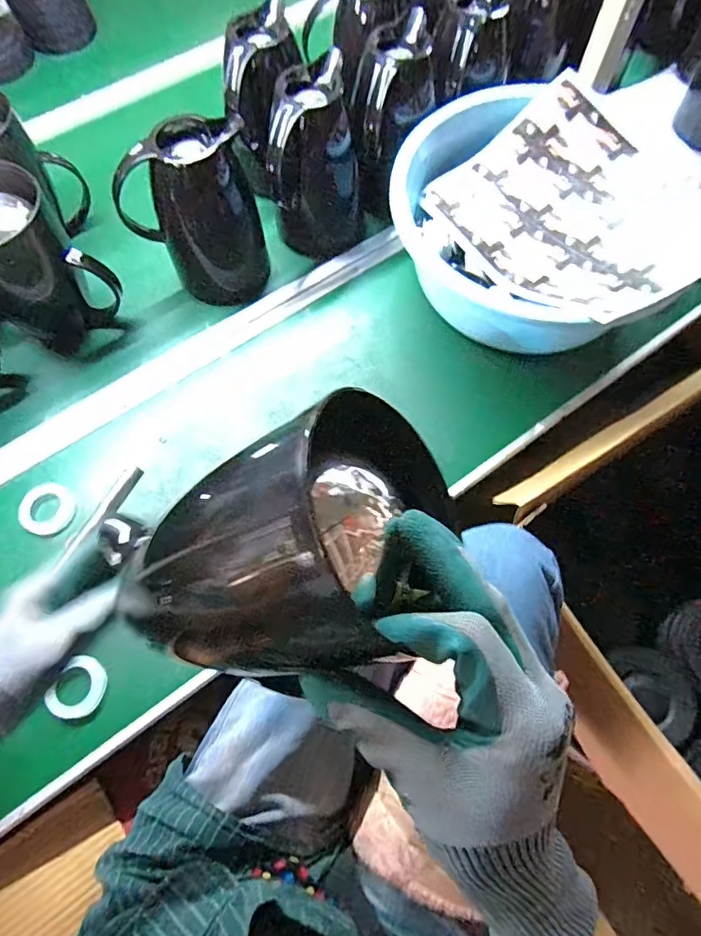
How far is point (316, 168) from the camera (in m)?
0.624
